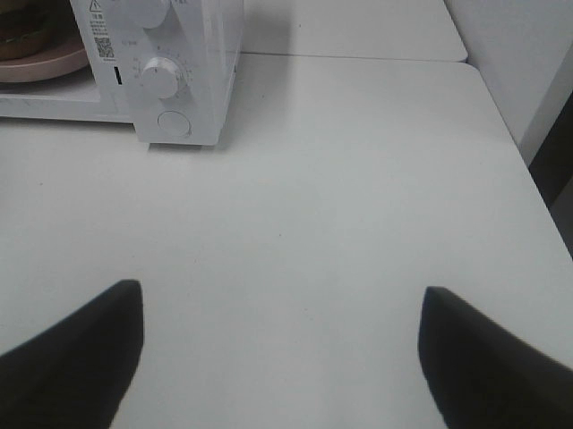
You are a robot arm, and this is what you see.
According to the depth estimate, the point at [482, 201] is 488 millimetres from the camera.
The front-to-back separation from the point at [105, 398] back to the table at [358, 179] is 411 millimetres.
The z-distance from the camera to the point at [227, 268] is 419 millimetres.
